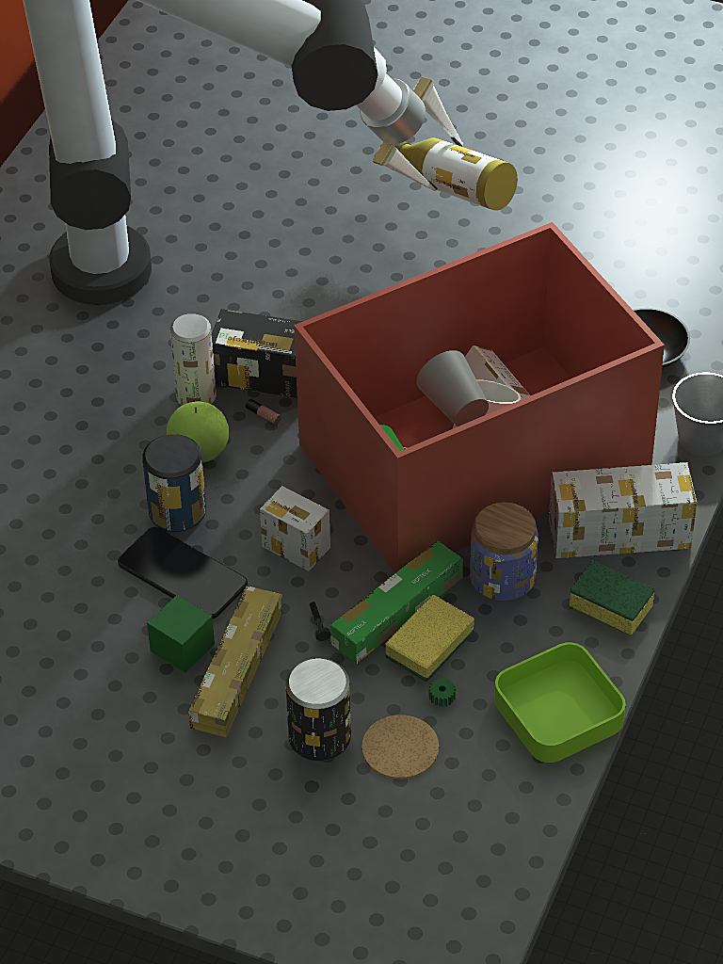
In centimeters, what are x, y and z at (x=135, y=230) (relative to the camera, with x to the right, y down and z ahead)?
(-31.7, -35.3, 361.1)

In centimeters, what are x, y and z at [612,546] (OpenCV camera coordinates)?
(31.5, 8.1, 323.3)

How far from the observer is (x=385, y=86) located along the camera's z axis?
333.8 centimetres

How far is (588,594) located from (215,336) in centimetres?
62.5

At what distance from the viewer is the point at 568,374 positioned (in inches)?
135.96

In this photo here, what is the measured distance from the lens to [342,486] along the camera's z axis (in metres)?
3.286

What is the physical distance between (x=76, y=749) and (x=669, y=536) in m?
0.785

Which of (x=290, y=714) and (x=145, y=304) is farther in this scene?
(x=145, y=304)

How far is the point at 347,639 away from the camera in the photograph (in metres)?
3.114

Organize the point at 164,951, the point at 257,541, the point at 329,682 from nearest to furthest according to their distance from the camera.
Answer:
1. the point at 329,682
2. the point at 257,541
3. the point at 164,951

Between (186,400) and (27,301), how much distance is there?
314mm

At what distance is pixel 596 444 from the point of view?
3.253 metres

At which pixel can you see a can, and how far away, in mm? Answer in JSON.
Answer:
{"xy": [174, 482], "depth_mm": 3206}

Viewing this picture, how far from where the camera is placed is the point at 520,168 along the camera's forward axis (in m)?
3.739

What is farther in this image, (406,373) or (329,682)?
(406,373)

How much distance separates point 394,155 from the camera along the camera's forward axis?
341.7cm

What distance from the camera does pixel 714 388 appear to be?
3359 millimetres

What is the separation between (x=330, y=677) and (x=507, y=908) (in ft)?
1.096
